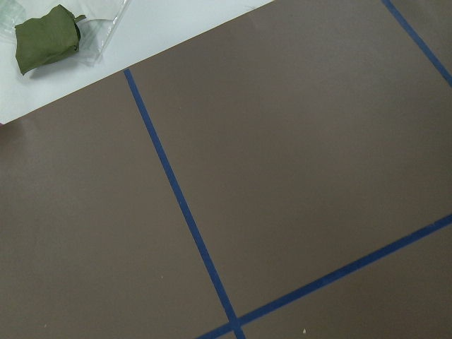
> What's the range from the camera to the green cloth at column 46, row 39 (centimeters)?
59.7 cm.
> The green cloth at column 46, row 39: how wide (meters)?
0.124 m.
